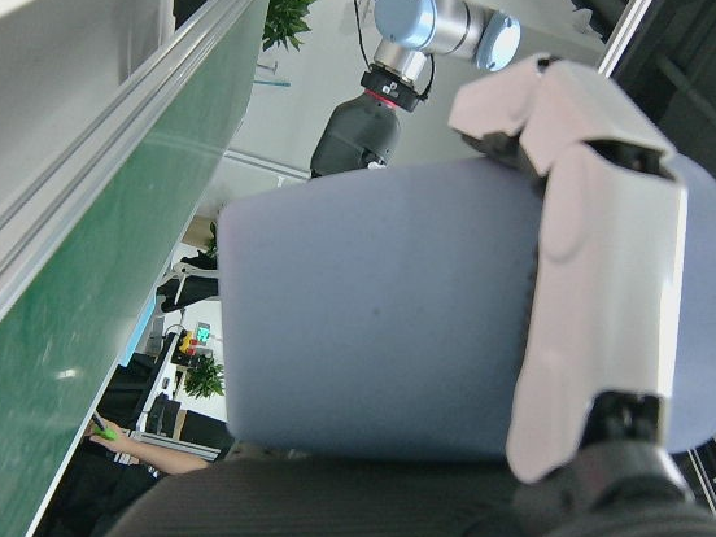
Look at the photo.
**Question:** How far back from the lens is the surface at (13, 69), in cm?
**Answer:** around 66.5 cm

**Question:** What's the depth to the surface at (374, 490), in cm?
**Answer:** around 8.9 cm

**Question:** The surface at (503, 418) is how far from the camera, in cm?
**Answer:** around 10.1 cm

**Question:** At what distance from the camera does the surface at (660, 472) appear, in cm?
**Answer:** around 6.5 cm

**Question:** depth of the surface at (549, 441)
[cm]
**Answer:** around 7.6 cm

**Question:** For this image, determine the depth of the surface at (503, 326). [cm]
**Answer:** around 10.1 cm

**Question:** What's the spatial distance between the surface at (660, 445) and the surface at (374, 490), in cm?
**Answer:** around 4.0 cm

